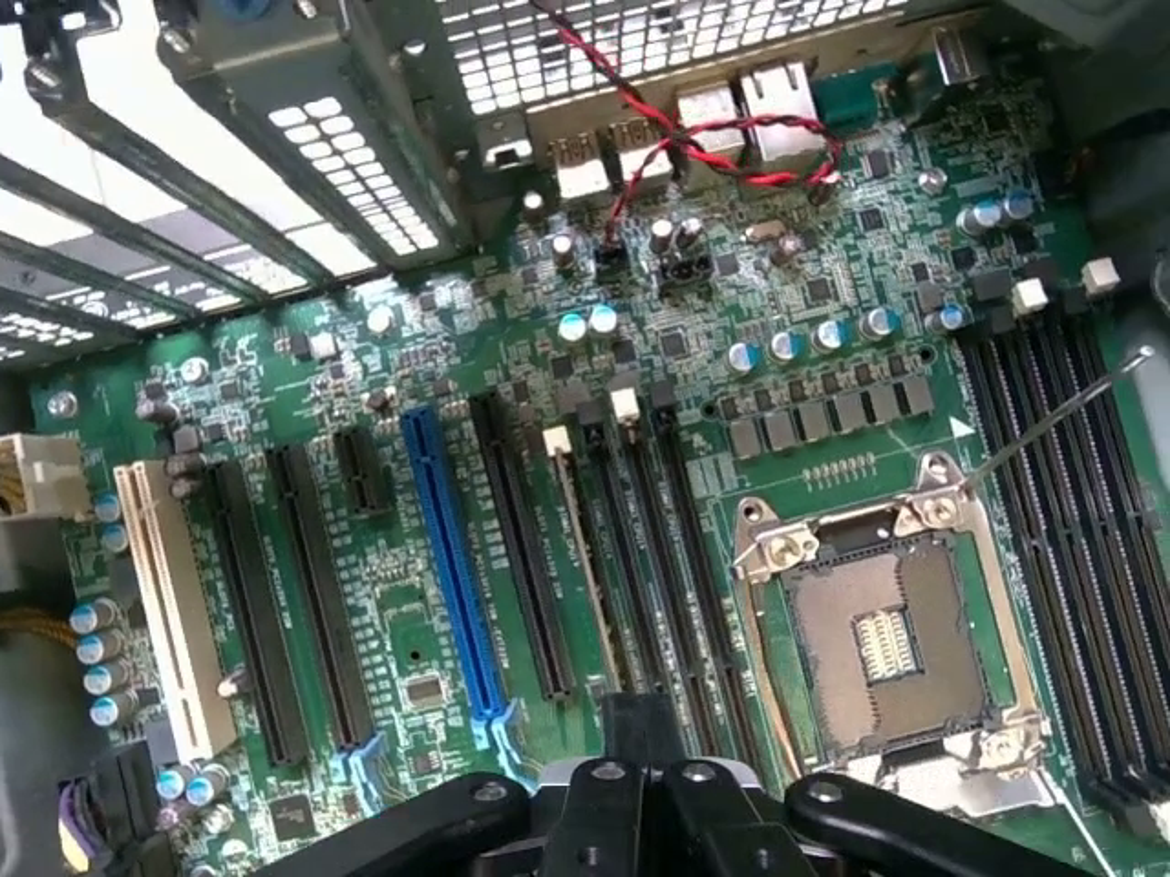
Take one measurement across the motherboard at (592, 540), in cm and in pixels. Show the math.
True span ~ 31.6 cm
Opposite edges: (84, 626), (1150, 447)
Span in pixels = sqrt((1150 - 84)**2 + (626 - 447)**2) = 1081 px
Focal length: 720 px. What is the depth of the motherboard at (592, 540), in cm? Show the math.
Distance = focal length * true span / span in pixels = 720 * 31.6 / 1081 = 21.0 cm
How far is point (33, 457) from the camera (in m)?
0.196
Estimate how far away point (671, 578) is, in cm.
20.8
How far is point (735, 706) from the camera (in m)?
0.207
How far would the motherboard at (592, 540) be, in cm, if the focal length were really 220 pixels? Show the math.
Distance = focal length * true span / span in pixels = 220 * 31.6 / 1081 = 6.4 cm
